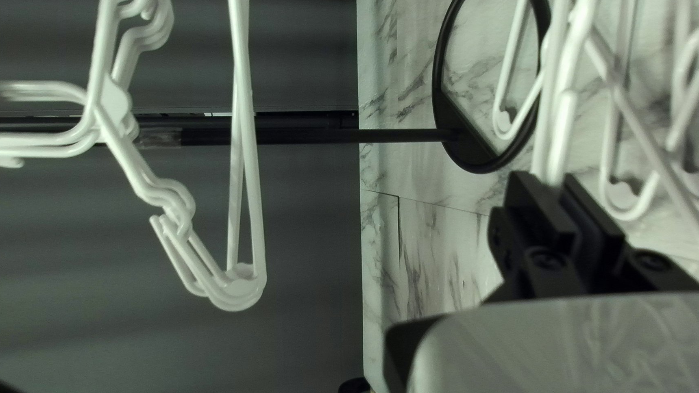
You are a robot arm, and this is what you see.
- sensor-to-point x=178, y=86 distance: 729 millimeters
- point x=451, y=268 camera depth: 431 millimeters
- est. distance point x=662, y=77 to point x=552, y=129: 115 millimeters
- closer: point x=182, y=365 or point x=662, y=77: Point x=662, y=77
